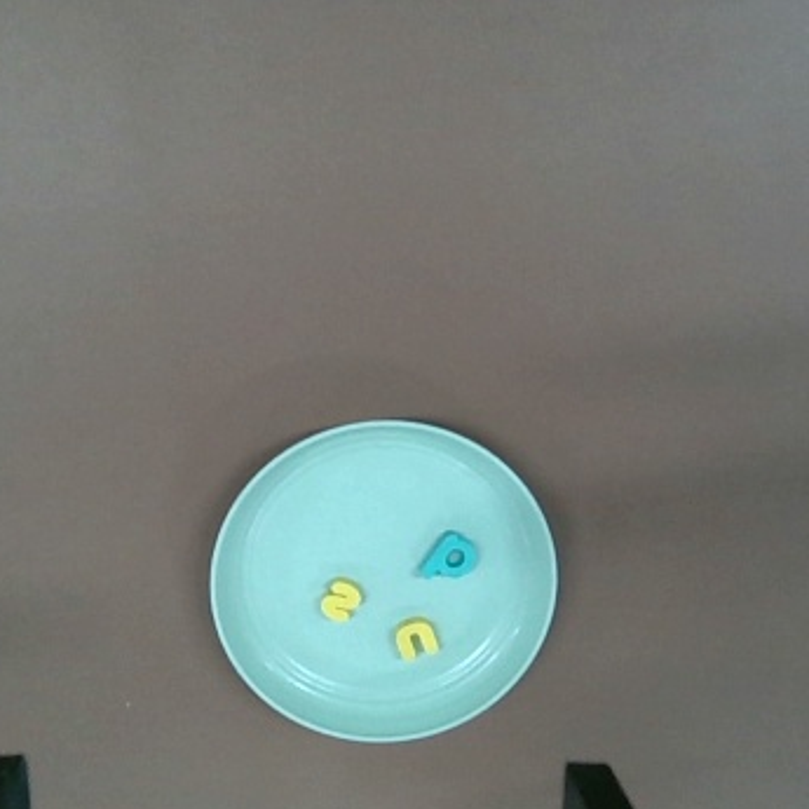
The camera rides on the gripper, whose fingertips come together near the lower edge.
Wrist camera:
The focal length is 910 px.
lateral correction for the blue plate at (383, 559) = right
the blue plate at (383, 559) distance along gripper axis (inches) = 14.6
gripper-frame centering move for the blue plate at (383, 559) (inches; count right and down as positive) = 1.0, 1.8
